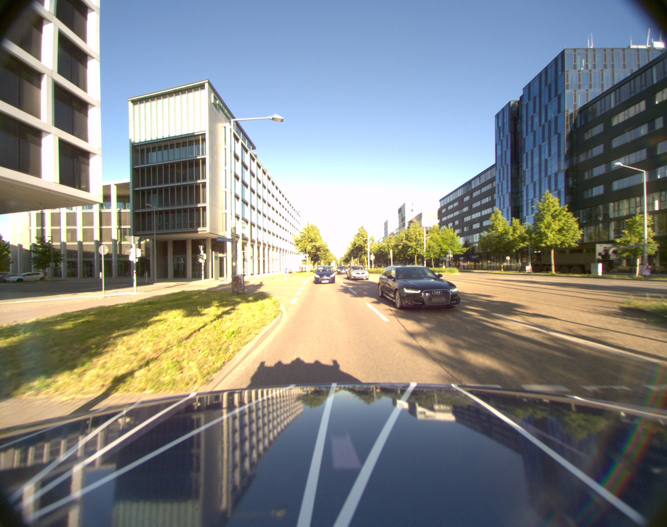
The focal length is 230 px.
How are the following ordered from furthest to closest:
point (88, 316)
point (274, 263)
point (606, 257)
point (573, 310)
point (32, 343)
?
point (274, 263) → point (606, 257) → point (88, 316) → point (573, 310) → point (32, 343)

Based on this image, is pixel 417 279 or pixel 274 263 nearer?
pixel 417 279

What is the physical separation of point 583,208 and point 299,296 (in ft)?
175

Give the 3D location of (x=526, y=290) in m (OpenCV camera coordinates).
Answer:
(10.31, 1.32, 12.62)

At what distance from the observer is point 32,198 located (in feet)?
48.7

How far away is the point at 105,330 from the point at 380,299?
9.62 meters

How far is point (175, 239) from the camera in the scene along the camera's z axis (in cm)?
4125

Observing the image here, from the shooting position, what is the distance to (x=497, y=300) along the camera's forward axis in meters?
9.77

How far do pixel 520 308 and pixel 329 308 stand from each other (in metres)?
6.71

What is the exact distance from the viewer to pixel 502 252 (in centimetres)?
4176

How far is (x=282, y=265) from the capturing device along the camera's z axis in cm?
7172

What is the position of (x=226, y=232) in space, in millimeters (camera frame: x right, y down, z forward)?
(-17338, -5437, 37528)

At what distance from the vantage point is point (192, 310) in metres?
9.15

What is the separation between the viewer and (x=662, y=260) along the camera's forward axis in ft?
123

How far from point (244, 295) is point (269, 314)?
558 centimetres

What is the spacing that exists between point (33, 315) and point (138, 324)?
289 inches

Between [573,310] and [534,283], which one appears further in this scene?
[534,283]

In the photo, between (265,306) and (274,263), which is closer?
(265,306)

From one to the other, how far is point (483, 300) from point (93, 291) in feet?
97.5

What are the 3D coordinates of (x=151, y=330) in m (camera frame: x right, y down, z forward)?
(-4.99, 1.73, 6.37)

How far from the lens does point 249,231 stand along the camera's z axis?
45.4 meters

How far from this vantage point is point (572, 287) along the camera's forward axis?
1407 cm

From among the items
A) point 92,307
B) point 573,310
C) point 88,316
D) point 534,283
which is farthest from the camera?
point 534,283
